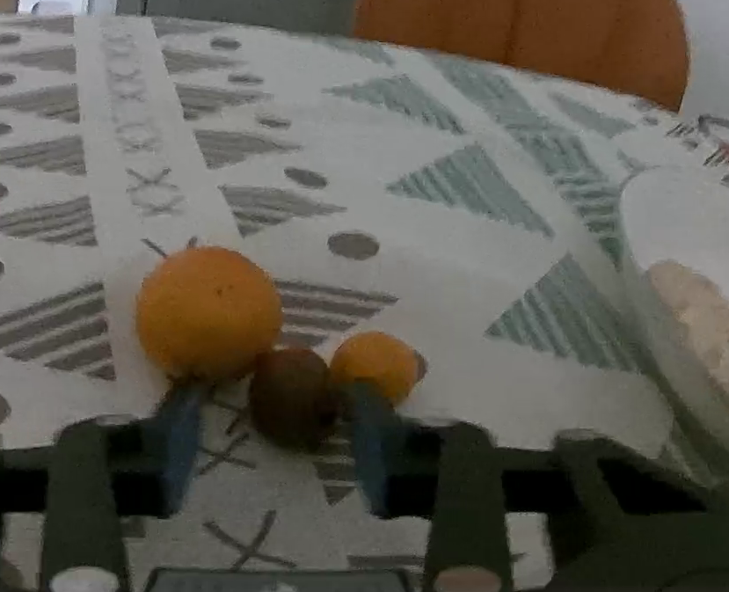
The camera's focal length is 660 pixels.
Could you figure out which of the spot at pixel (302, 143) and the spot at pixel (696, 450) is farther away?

the spot at pixel (302, 143)

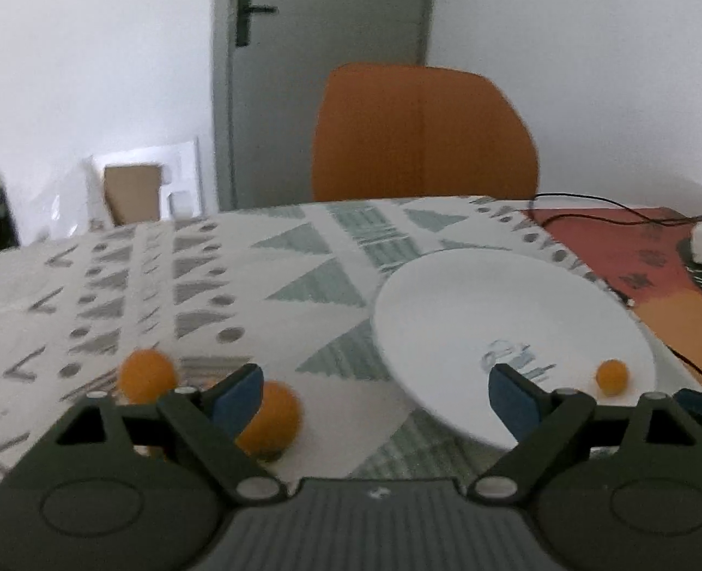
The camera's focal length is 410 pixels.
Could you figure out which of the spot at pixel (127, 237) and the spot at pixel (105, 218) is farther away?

the spot at pixel (105, 218)

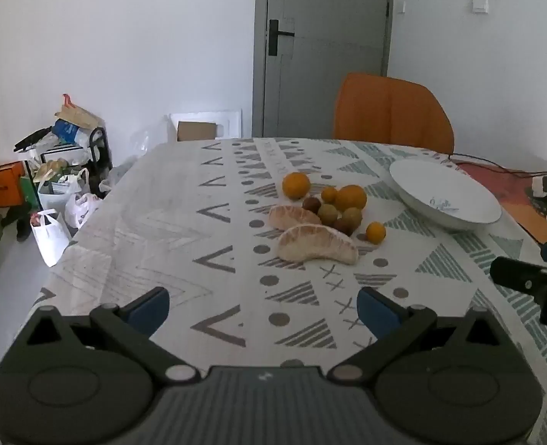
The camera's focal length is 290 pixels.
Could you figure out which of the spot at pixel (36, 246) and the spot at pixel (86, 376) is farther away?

the spot at pixel (36, 246)

